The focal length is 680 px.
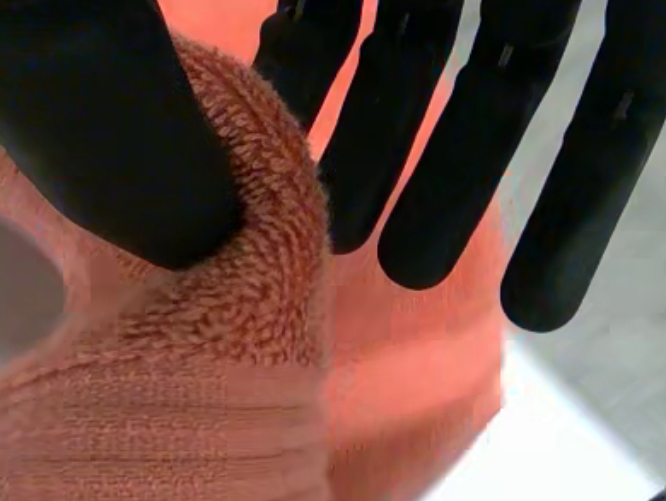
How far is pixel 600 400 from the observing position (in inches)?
21.97

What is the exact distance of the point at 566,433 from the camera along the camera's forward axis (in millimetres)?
512

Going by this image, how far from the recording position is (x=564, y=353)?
1.861 feet

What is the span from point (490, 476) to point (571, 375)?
21.4cm

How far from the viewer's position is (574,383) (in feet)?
1.856

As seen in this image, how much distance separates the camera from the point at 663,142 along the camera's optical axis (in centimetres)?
51.5

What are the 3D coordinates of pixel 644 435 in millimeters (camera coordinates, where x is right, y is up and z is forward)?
(258, -153, 544)

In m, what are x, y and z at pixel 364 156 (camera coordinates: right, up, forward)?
(0.006, 0.019, 0.138)

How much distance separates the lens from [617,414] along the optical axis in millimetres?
553

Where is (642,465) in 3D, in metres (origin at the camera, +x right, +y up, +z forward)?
(0.259, -0.180, 0.547)

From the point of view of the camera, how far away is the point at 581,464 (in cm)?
48.0

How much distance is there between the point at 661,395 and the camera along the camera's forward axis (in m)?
0.535

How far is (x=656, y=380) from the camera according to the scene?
53.6cm

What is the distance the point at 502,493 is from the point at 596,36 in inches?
13.87
